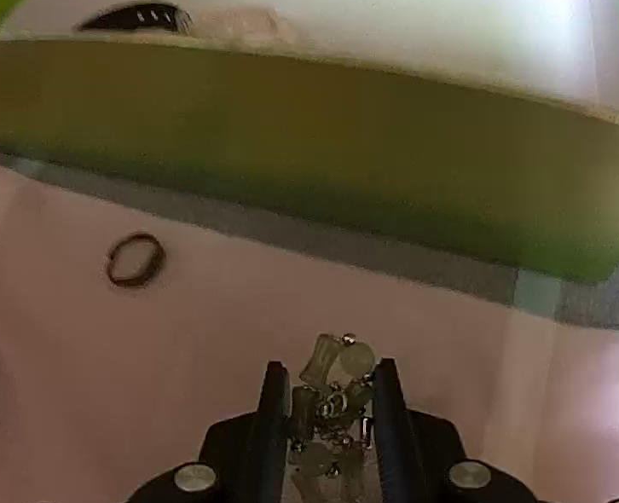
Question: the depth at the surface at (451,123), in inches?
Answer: 4.6

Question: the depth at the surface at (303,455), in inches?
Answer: 4.6

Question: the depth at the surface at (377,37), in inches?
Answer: 8.7

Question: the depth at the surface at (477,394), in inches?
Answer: 5.6

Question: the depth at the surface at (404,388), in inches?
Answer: 5.8

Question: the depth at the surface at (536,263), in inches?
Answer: 6.1

